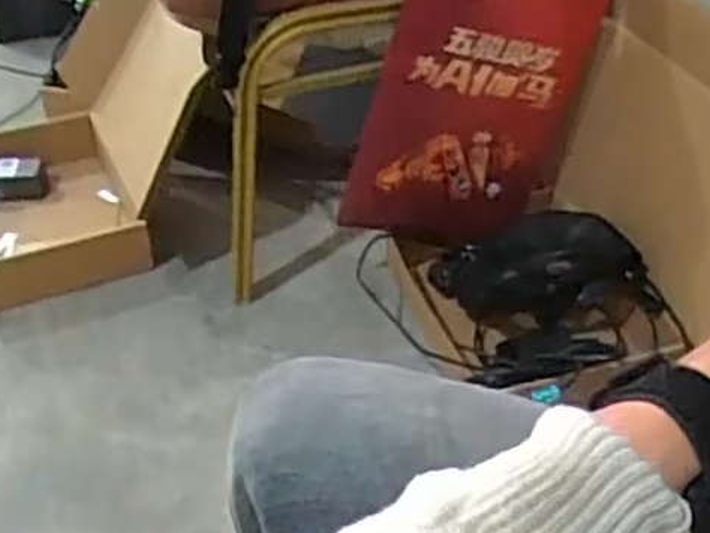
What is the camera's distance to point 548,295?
126.5 centimetres

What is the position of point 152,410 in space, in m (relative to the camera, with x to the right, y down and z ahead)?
(-0.256, 0.182, 1.188)

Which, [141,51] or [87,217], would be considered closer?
[141,51]

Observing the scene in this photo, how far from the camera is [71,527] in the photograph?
3.433ft

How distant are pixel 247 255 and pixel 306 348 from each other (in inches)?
6.15

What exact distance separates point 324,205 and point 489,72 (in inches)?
16.77

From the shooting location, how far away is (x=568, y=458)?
0.28 m

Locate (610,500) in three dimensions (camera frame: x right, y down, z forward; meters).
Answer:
(0.072, 0.066, 0.266)

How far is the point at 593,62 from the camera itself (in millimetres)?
1286

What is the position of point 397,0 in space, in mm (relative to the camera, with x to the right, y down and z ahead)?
(54, -337, 1206)

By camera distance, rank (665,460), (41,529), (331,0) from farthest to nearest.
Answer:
(331,0) > (41,529) > (665,460)

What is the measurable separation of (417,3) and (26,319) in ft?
2.30

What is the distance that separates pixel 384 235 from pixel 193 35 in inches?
15.02

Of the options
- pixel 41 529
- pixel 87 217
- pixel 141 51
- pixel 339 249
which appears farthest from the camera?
pixel 87 217

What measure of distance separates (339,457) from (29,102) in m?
1.49

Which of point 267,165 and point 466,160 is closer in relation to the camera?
point 466,160

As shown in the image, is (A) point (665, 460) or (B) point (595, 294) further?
(B) point (595, 294)

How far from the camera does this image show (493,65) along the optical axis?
1.24 meters

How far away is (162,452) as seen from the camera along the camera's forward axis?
3.723 ft

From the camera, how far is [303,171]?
5.660 ft

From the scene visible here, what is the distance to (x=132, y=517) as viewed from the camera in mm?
1071

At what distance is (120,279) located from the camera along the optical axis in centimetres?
140.1

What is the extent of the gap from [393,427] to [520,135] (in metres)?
0.93
